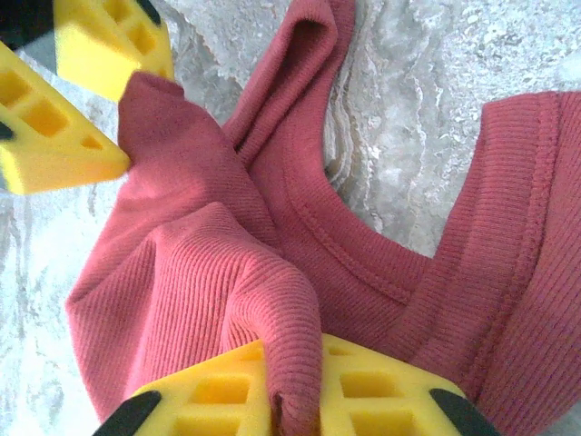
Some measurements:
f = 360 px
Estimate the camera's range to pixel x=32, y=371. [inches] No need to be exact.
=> 10 inches
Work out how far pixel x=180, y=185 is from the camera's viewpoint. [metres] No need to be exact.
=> 0.13 metres
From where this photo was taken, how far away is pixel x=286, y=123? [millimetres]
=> 179 millimetres
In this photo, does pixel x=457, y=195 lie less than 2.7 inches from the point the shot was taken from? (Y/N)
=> N
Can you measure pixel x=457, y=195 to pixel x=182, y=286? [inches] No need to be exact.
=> 4 inches
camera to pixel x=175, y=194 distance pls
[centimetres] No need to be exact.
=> 13 centimetres
